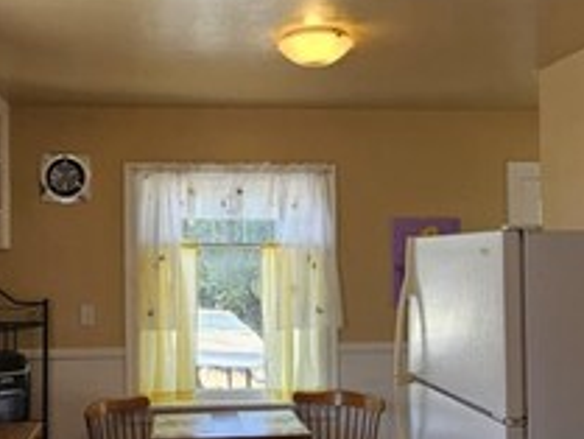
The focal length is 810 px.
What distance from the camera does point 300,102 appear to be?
409cm

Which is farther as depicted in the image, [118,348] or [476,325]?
[118,348]

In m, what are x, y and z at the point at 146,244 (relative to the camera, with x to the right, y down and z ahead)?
(-0.74, 0.13, 4.05)

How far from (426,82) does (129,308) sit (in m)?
1.81

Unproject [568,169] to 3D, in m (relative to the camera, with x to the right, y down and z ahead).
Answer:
(1.03, -0.19, 3.12)

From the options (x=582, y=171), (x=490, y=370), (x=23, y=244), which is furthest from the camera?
(x=23, y=244)

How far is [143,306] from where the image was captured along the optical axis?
4040mm

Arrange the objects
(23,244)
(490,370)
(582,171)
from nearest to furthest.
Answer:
(490,370)
(582,171)
(23,244)

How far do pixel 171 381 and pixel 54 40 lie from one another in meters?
1.93

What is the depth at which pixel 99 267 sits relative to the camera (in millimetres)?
4045

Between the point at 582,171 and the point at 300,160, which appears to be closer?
the point at 582,171

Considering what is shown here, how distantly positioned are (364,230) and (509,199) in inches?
32.5

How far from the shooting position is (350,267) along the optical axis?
4.27m

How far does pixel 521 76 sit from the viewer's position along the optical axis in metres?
3.62

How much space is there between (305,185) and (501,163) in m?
1.09

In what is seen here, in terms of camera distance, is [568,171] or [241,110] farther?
[241,110]

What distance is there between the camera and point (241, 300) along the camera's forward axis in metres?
4.18

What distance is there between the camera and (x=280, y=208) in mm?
4196

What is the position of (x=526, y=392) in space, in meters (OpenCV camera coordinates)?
(0.58, 0.44, 2.06)

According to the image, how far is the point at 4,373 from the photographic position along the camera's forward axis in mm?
3398

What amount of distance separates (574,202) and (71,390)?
251cm

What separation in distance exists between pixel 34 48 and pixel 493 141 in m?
2.55

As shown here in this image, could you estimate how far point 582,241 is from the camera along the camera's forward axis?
2.12 m
